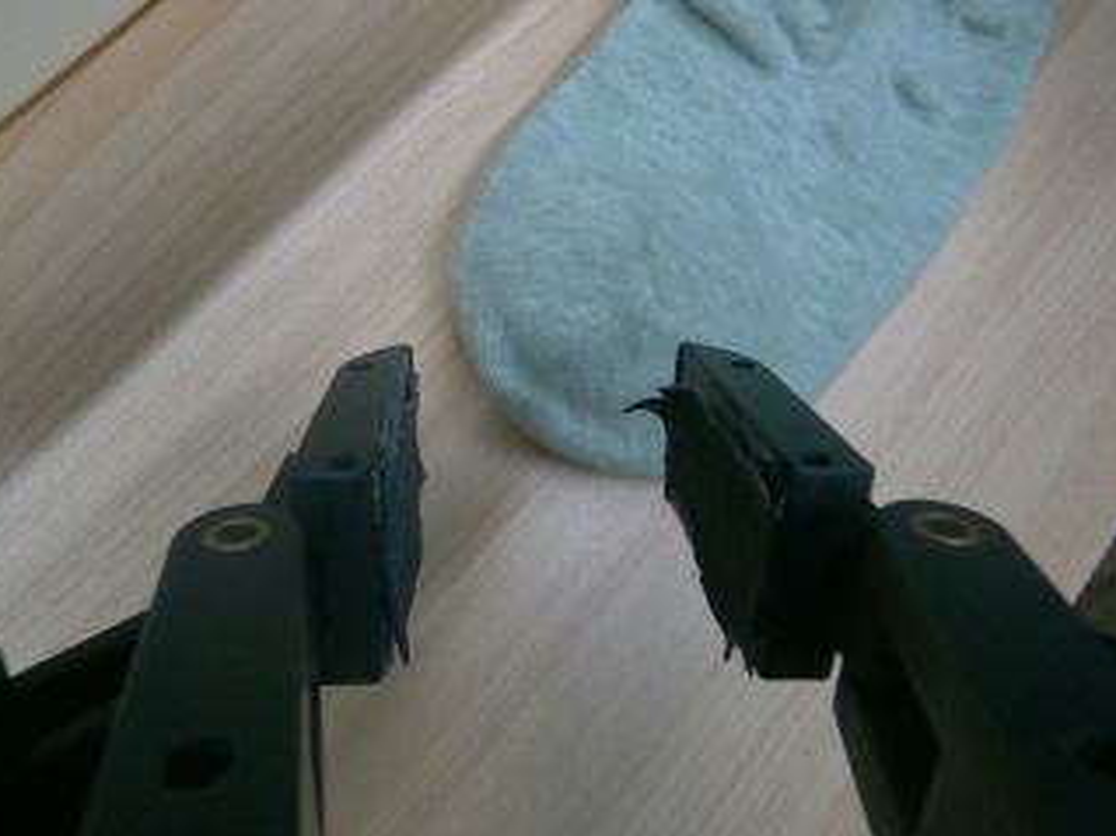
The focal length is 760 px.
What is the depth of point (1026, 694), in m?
0.054
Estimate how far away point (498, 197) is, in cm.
14.4
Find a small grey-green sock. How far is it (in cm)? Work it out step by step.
Pixel: (732, 183)
Edges: (588, 55), (894, 300)
Apparent size = √((894 − 588)² + (300 − 55)²) = 392 px
True size ≈ 8.0 cm
Depth = focal length × true size ÷ apparent size = 760 × 8.0 ÷ 392 = 15.5 cm
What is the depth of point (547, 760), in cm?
13.7
